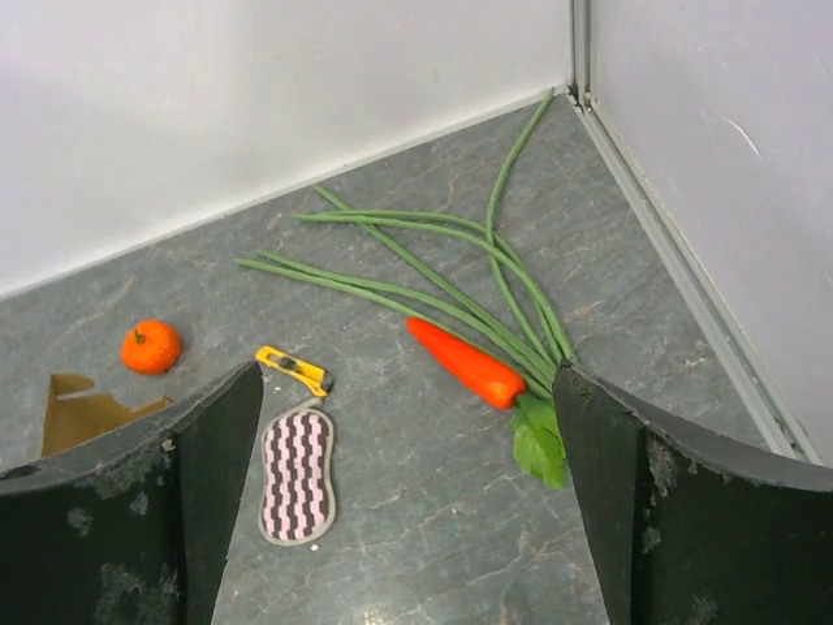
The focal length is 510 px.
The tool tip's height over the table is 41.2 centimeters.
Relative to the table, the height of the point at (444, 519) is 0.0 centimeters.
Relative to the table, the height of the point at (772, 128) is 19.8 centimeters.
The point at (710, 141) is 12.9 centimeters above the table.
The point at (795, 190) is 17.2 centimeters above the table.
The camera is 54.5 centimeters above the table.
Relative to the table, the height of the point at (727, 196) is 9.9 centimeters.
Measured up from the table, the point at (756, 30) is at 25.1 centimeters.
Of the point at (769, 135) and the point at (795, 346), the point at (769, 135) is higher.
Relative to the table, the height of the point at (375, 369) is 0.0 centimeters.
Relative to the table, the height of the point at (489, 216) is 2.0 centimeters.
